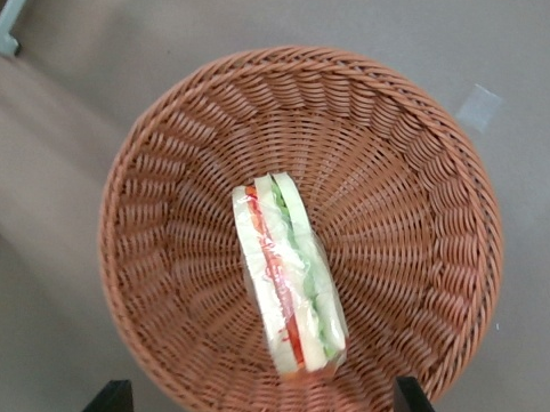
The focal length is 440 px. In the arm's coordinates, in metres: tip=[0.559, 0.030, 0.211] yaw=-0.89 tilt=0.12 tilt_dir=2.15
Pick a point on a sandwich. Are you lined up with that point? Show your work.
Sandwich: pixel (286, 279)
Where the gripper would land: (295, 277)
Offset right in the image ≈ -0.005 m
Offset up in the image ≈ -0.001 m
Image right, in the arm's axes = (cos(yaw), sin(yaw)) = (cos(-0.89), sin(-0.89)) = (0.629, -0.777)
Image up, in the arm's axes = (-sin(yaw), cos(yaw)) = (0.777, 0.629)
Move = offset right × image right + offset up × image up = -0.005 × (0.629, -0.777) + (-0.001) × (0.777, 0.629) = (-0.004, 0.003) m
Goal = tip + move = (0.559, 0.030) + (-0.004, 0.003) = (0.555, 0.033) m
Length of the move = √((-0.004)² + 0.003²) = 0.005 m
Lined up (within 0.02 m)? 0.005 < 0.02, so yes
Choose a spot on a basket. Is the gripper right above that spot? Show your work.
Basket: pixel (404, 182)
Where the gripper would land: (295, 277)
Offset right in the image ≈ 0.077 m
Offset up in the image ≈ 0.054 m
Image right, in the arm's axes = (cos(yaw), sin(yaw)) = (cos(-0.89), sin(-0.89)) = (0.629, -0.777)
Image up, in the arm's axes = (-sin(yaw), cos(yaw)) = (0.777, 0.629)
Move = offset right × image right + offset up × image up = 0.077 × (0.629, -0.777) + 0.054 × (0.777, 0.629) = (0.090, -0.026) m
Goal = tip + move = (0.559, 0.030) + (0.090, -0.026) = (0.649, 0.004) m
Length of the move = √(0.090² + (-0.026)²) = 0.094 m
Lined up (within 0.02 m)? 0.094 ≥ 0.02, so no
